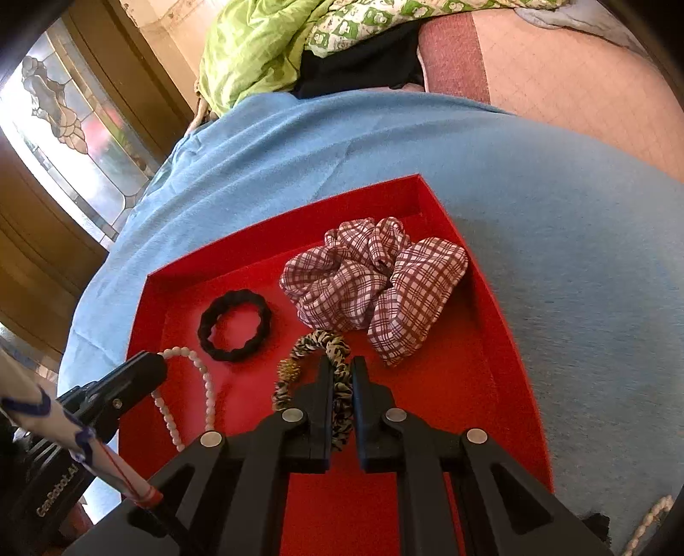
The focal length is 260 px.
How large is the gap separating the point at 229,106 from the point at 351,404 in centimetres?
57.1

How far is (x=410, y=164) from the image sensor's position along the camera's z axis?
0.723 ft

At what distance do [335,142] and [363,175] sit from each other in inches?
2.97

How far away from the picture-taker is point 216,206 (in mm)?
262

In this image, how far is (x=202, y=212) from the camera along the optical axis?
263 millimetres

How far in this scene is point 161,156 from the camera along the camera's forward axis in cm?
69.5

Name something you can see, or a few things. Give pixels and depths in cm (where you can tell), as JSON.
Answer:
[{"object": "plaid scrunchie", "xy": [376, 282], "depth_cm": 12.5}, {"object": "small gold bead", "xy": [288, 370], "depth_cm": 13.5}, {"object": "leopard-print hair tie", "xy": [337, 364]}, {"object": "bracelet", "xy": [200, 377]}, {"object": "blue cloth", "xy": [576, 278]}]

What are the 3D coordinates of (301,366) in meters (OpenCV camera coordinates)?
(-0.020, 0.039, 0.140)

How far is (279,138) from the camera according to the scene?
29.7cm

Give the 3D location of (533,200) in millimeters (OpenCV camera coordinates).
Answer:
(158, -76, 159)

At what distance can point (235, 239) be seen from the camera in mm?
180

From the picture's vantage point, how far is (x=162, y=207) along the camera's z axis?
308 millimetres

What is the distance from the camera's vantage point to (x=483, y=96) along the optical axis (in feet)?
0.862

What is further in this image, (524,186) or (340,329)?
(524,186)

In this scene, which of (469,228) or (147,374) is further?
(469,228)

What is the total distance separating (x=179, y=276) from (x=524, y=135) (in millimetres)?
396

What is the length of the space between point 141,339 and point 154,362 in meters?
0.077

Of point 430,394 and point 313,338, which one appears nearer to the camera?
point 430,394
